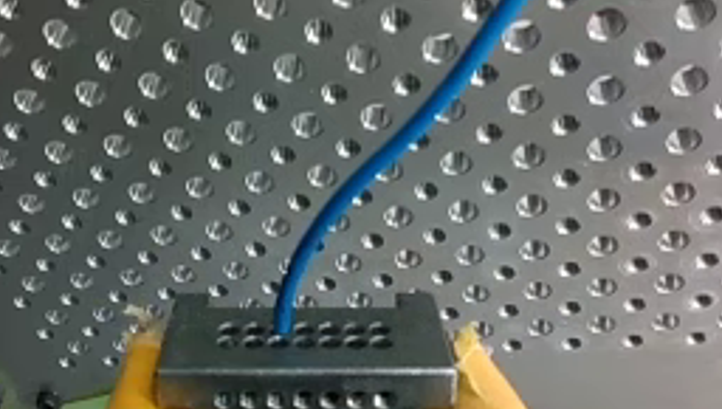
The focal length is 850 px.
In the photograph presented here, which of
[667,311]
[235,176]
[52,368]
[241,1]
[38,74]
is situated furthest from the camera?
[52,368]

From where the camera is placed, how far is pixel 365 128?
9.76 inches

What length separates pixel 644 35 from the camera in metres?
0.221

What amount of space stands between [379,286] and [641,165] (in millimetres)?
96

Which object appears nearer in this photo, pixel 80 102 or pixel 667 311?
pixel 80 102

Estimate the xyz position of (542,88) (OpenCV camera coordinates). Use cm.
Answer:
(4.9, -3.1, 23.6)

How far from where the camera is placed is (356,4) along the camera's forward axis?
22.0 centimetres

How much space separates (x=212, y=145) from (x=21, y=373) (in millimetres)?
173

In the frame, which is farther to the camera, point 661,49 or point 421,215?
point 421,215

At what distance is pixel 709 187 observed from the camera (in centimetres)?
25.6

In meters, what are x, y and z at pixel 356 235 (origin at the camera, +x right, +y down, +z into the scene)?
(-0.001, 0.010, 0.282)

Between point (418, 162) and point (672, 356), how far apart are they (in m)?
0.129

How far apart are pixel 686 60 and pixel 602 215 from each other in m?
0.058

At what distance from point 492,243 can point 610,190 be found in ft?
0.133

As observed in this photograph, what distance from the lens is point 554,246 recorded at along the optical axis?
0.279 meters

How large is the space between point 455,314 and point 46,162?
15.2 cm

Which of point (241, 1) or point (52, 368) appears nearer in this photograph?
point (241, 1)

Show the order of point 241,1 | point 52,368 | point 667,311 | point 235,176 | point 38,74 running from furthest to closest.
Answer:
point 52,368 > point 667,311 > point 235,176 > point 38,74 > point 241,1

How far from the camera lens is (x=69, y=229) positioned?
289 millimetres

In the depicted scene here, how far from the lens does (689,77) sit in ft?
0.762

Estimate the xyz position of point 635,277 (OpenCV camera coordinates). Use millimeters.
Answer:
(89, 24, 285)

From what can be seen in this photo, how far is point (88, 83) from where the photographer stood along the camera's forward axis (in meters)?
0.244

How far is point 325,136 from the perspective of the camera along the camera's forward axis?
0.823ft
